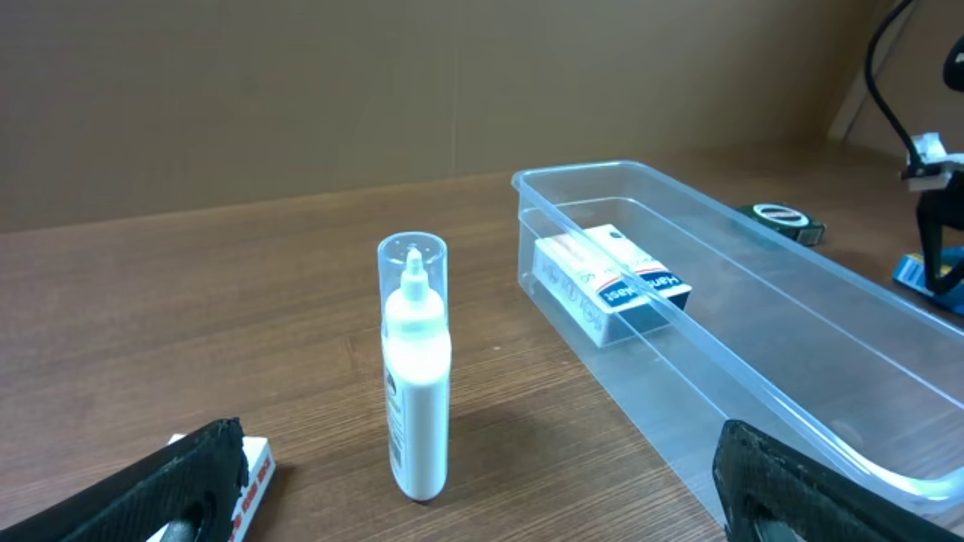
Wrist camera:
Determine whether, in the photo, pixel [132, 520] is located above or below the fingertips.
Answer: Below.
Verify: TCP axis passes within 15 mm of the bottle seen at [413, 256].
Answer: No.
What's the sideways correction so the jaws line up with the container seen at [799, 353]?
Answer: Right 21.5 cm.
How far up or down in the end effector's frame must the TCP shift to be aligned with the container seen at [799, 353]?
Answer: Down 12.1 cm.
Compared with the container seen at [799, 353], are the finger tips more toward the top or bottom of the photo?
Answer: Bottom.
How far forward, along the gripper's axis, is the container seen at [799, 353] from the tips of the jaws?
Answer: 20.1 cm.
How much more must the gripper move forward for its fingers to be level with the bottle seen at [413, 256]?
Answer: 11.3 cm.
